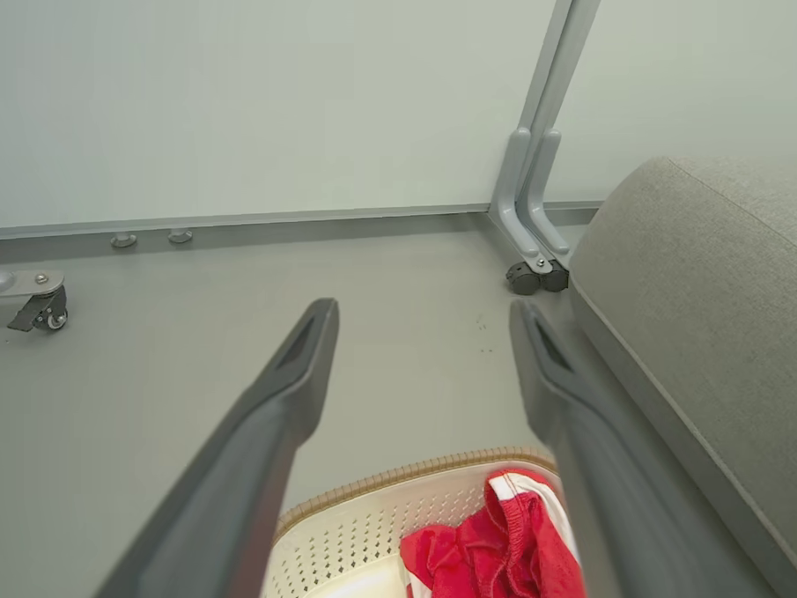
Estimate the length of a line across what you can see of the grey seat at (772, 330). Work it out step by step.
Physical size ≈ 46.5 cm
Edges: (772, 159), (772, 584)
Size in pixels = 584 - 159 = 425 px
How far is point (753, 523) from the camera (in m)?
0.430
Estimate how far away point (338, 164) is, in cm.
70.0
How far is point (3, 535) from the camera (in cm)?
40.1
